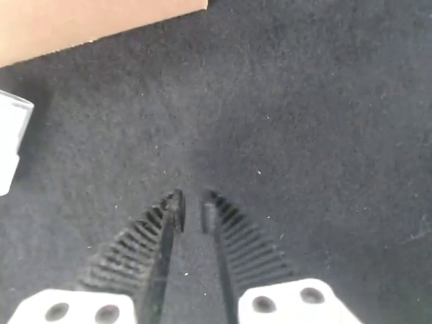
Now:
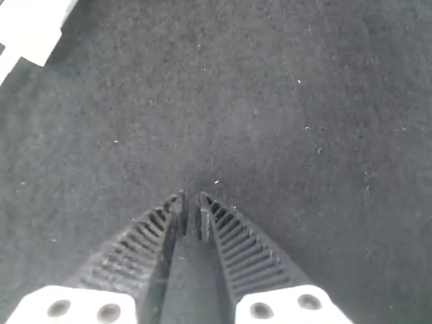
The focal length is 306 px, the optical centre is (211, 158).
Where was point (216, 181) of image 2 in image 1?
[186, 273]
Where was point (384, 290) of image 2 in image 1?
out of view
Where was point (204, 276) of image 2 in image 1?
out of view
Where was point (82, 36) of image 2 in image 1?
[47, 144]
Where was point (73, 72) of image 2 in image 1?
[43, 180]
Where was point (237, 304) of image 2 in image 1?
on the gripper
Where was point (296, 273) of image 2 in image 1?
on the gripper
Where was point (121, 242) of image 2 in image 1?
on the gripper
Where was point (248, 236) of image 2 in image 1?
on the gripper
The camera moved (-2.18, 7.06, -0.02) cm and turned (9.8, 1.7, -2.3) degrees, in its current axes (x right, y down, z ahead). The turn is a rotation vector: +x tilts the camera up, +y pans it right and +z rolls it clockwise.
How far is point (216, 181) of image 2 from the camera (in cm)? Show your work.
In image 1: (186, 273)
Lens distortion: small
Without the rotation = (186, 273) rotated by (-9.8, -1.7, 2.3) degrees = (168, 337)
Shift in y = 337 − 181 = 156 px
Pixels from centre = 337 − 158 = 179 px
Depth = (focal length × move down − pixels from centre × move ahead) / shift = (306 × 7.06 − 179 × (-0.02)) / 156 = (2160.36 − (-3.58)) / 156 = 2163.94 / 156 = 13.9 cm
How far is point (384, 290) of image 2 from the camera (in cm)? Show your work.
In image 1: out of view, so can't triangulate
Estimated depth ≈ 13.8 cm
